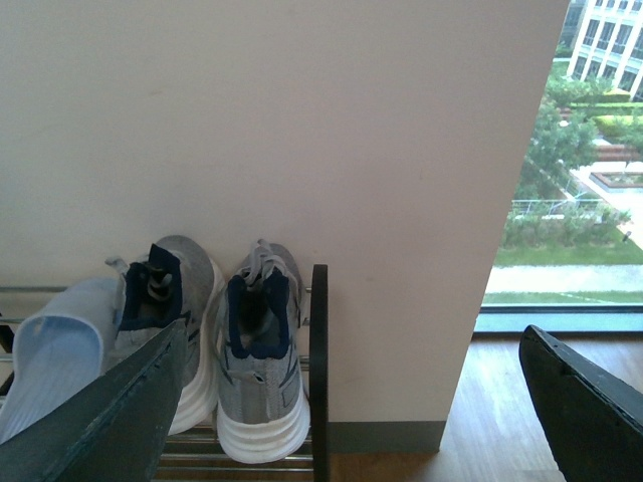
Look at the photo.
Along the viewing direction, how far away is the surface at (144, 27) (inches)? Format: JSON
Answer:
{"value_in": 16.9}
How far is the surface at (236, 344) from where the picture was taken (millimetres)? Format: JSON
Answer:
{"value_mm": 405}
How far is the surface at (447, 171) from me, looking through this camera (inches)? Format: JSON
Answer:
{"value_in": 20.4}
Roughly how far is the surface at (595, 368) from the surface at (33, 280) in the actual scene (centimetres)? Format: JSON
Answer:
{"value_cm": 70.3}
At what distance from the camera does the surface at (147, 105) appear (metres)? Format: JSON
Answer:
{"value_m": 0.475}
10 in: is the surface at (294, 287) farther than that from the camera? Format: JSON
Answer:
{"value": true}
